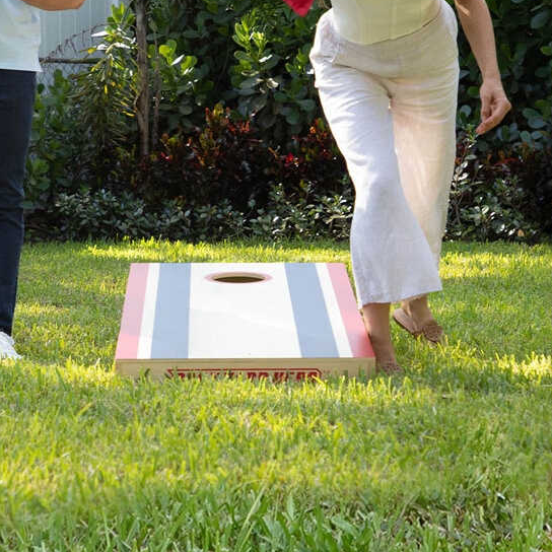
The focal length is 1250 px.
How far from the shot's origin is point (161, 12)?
32.3 ft

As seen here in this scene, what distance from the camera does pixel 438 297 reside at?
560 centimetres

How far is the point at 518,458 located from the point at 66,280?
381 centimetres

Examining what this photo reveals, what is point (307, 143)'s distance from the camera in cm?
920

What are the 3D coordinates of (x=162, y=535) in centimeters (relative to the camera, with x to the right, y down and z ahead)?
(-21, 48, 232)

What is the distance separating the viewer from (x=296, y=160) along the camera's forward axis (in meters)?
9.12

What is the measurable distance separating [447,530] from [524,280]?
157 inches

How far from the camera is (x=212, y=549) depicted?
230cm

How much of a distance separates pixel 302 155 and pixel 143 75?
1338 mm

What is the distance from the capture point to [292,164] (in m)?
9.12

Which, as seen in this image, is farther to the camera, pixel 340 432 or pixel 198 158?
pixel 198 158

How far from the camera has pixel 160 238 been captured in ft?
29.2

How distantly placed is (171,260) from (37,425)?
4370 mm

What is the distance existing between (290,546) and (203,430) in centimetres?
80

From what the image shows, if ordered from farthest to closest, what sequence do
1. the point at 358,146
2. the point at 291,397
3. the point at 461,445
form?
the point at 358,146, the point at 291,397, the point at 461,445

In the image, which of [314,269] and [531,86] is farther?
[531,86]

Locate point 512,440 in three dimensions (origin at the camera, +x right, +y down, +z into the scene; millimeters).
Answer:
(563, 394, 3035)

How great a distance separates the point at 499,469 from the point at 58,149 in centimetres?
687

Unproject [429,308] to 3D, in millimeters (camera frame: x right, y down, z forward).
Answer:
(600, 130, 4968)

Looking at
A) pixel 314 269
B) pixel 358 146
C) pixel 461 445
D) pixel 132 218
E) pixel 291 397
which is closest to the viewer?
pixel 461 445

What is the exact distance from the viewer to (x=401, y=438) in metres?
3.07

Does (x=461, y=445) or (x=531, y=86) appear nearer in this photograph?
(x=461, y=445)

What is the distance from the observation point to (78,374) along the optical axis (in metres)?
3.78
